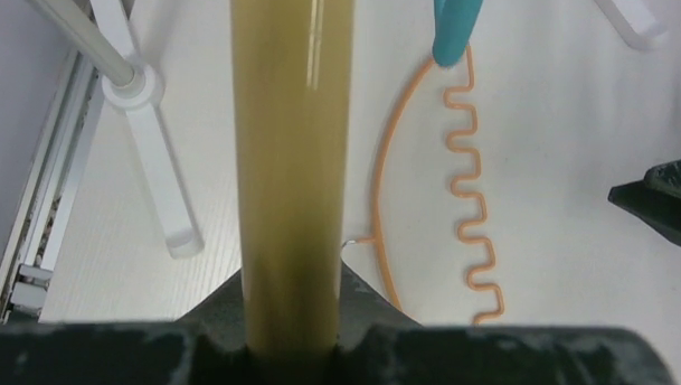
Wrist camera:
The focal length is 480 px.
In camera coordinates, the surface at 375,155 has a depth of 51.3 centimeters.
The image puts the surface at 198,44 at a depth of 51.1 centimeters.
The actual distance between the surface at 198,44 and the surface at 43,119 is close to 19.9 centimeters.
As the crow flies, the surface at 375,155 to the surface at 167,88 is 23.3 centimeters.
The range from the camera to the surface at 217,262 is 48.5 centimeters.
